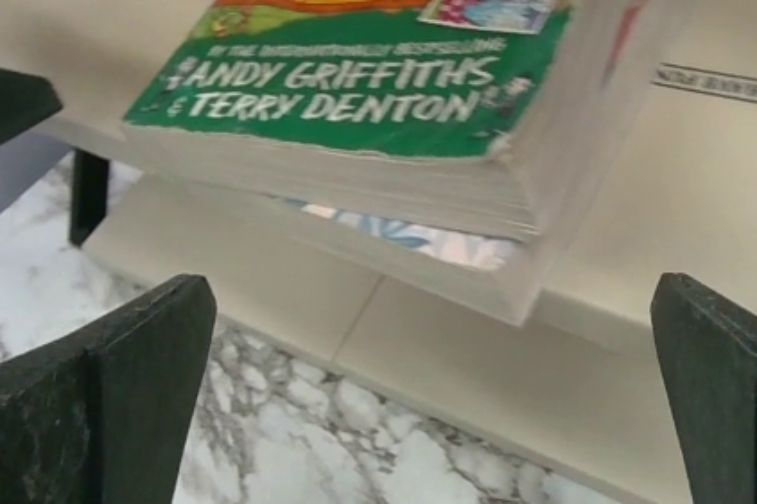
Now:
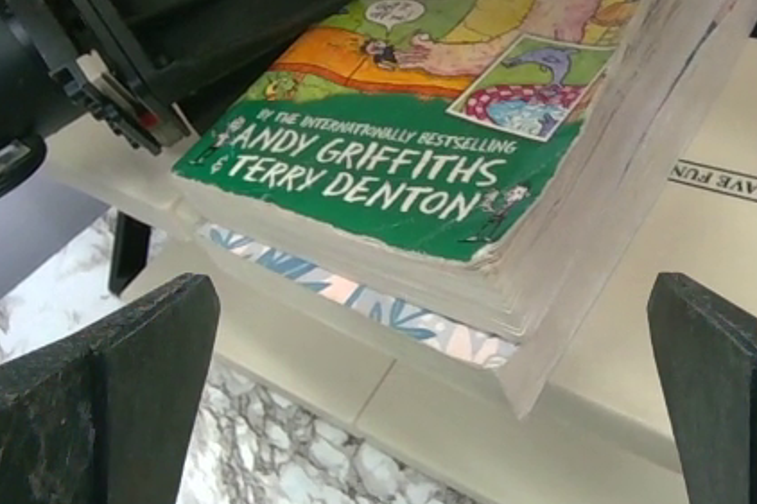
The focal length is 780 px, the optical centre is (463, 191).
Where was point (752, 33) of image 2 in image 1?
out of view
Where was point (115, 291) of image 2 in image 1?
[76, 243]
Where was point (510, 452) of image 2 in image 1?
[491, 379]
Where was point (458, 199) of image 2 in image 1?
[454, 101]
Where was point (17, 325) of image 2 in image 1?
out of view
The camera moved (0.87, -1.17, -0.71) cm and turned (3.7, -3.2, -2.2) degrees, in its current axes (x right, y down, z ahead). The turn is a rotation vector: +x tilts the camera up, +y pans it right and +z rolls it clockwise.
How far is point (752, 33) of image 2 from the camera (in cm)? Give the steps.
Match in image 1: out of view, so can't triangulate
Estimated depth ≈ 28.8 cm
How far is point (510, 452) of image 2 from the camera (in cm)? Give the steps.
Match in image 1: (491, 379)
Lens distortion: small
With the camera's turn undone = (491, 379) rotated by (-3.7, 3.2, 2.2) degrees = (527, 436)
Shift in x = 527 − 510 = 17 px
Pixels from centre = 527 − 463 = 64 px
Depth = (focal length × move right − pixels from centre × move ahead) / shift = (780 × 0.87 − 64 × (-0.71)) / 17 = (678.6 − (-45.44)) / 17 = 724.04 / 17 = 42.6 cm
